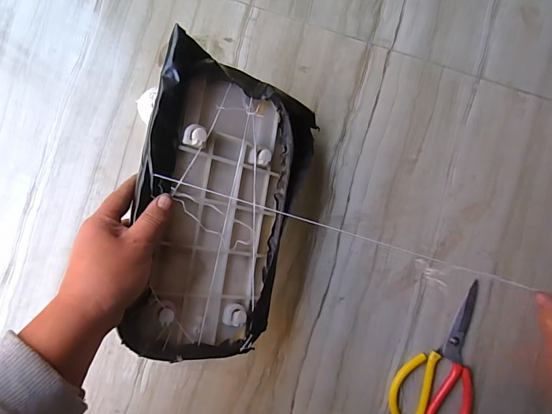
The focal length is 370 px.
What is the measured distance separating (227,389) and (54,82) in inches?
17.49

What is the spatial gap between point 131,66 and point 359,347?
46.5cm

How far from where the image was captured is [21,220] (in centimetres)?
45.8

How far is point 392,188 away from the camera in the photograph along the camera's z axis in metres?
0.488

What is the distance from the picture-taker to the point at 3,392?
0.224 meters

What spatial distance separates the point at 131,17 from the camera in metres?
0.478

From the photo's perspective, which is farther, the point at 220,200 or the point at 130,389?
the point at 130,389

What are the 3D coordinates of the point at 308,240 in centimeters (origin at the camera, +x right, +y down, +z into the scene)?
(4.2, 4.3, 47.7)

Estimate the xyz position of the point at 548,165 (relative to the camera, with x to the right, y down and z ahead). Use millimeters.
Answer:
(369, -56, 502)

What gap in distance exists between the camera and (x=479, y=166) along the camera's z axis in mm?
493

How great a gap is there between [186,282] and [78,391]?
0.406ft

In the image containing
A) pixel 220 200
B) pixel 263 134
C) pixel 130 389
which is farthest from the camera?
pixel 130 389

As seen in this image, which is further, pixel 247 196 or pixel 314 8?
pixel 314 8

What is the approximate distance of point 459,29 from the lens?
49.8cm

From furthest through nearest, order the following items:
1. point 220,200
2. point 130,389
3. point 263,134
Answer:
point 130,389 > point 263,134 > point 220,200

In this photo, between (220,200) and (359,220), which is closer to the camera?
(220,200)

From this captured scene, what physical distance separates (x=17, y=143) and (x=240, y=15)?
0.324 meters

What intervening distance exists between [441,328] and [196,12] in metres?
0.520

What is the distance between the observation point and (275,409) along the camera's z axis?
468 millimetres

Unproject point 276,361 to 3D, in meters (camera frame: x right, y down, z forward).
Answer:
(0.001, 0.196, 0.470)

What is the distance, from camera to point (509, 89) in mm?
499

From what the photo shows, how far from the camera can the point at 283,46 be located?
484 millimetres

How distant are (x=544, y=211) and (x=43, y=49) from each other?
2.258ft
